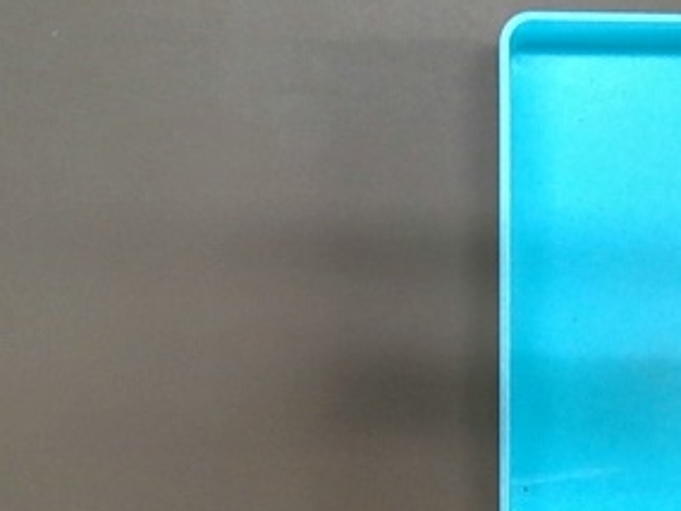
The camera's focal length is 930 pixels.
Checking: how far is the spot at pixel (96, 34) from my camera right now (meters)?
0.545 m
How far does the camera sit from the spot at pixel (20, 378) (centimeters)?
58.6 cm
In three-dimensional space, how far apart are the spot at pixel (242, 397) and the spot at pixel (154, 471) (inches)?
2.9 in
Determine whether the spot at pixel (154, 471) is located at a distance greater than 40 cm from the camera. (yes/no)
Yes
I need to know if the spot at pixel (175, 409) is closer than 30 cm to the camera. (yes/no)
No
